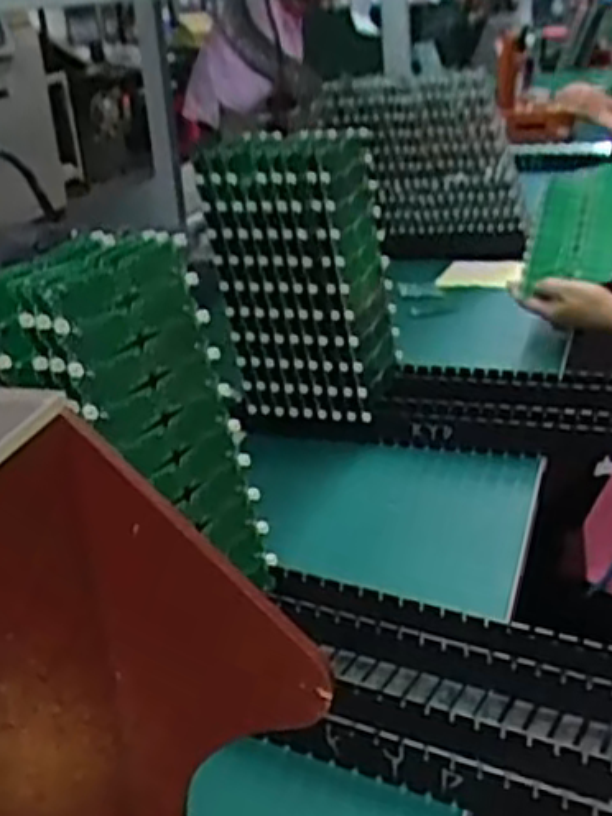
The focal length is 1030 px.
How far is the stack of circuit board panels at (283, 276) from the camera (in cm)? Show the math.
Opposite edges: (274, 133), (322, 421)
True span: about 29.0 cm
Span in pixels = sqrt((322 - 274)^2 + (421 - 133)^2) = 292 px
Depth = focal length * true span / span in pixels = 1030 * 29.0 / 292 = 102.3 cm
